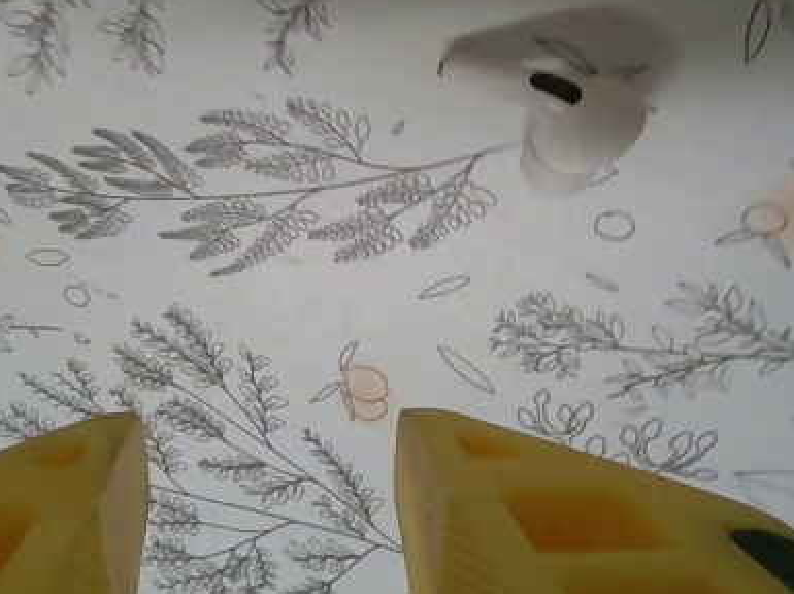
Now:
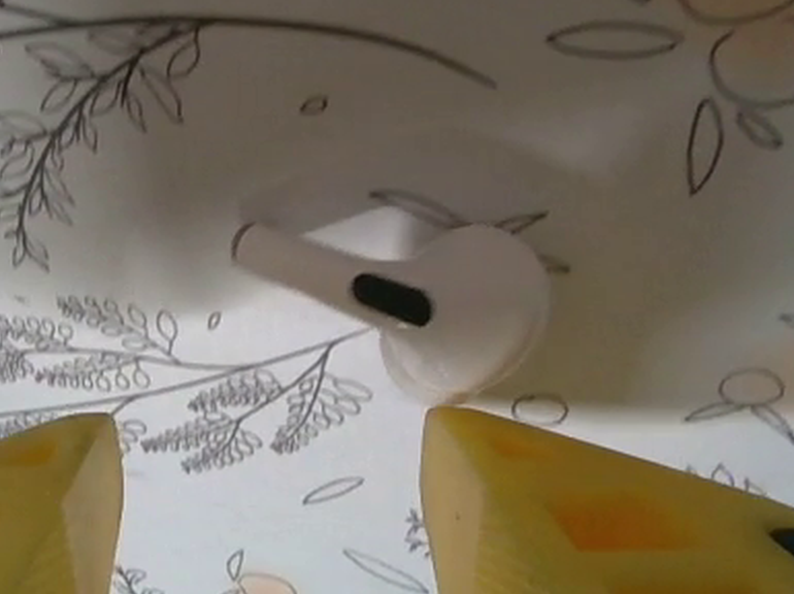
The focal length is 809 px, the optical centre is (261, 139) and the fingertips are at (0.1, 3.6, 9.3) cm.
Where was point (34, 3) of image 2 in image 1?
out of view
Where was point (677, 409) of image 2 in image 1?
[711, 233]
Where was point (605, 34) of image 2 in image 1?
out of view
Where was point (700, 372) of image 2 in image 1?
[731, 203]
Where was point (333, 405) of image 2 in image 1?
[465, 208]
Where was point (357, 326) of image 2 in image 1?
[500, 143]
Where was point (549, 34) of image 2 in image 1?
out of view
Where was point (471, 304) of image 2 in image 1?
[586, 130]
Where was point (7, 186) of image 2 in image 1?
[282, 7]
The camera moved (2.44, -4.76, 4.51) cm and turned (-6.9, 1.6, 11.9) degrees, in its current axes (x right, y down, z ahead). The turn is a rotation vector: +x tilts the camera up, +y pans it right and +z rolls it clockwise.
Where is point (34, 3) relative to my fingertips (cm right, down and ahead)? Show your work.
Match in image 1: out of view, so can't triangulate
Depth ≈ 8.6 cm
Right of the camera = (x - centre x) · depth / focal length = (34 - 261) · 8.6 / 809 = -2.4 cm
Down from the camera = (y - centre y) · depth / focal length = (3 - 139) · 8.6 / 809 = -1.4 cm
Offset = (right, down, depth) - fingertips = (-2.4, -1.4, 8.6) - (0.1, 3.6, 9.3) = (-2.5, -5.0, -0.7) cm
If I closed now, would that point be between the fingertips? no
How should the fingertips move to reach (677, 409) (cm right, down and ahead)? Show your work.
Match in image 1: (711, 233)
Lens distortion: small
Without the rotation = (711, 233) rotated by (6.9, -1.6, -11.9) degrees = (682, 44)
Parallax in y = 44 - 409 = -365 px
Pixels from centre = 44 - 139 = -95 px
Depth = (focal length · move down - pixels from centre · move ahead) / parallax = (809 · (-4.76) - (-95) · 4.51) / (-365) = (-3850.84 - (-428.45)) / (-365) = -3422.39 / (-365) = 9.4 cm
Right of the camera = (x - centre x) · depth / focal length = (677 - 261) · 9.4 / 809 = 4.8 cm
Down from the camera = (y - centre y) · depth / focal length = (409 - 139) · 9.4 / 809 = 3.1 cm
Offset = (right, down, depth) - fingertips = (4.8, 3.1, 9.4) - (0.1, 3.6, 9.3) = (4.7, -0.5, 0.1) cm
If I closed now, would that point be between the fingertips? maybe
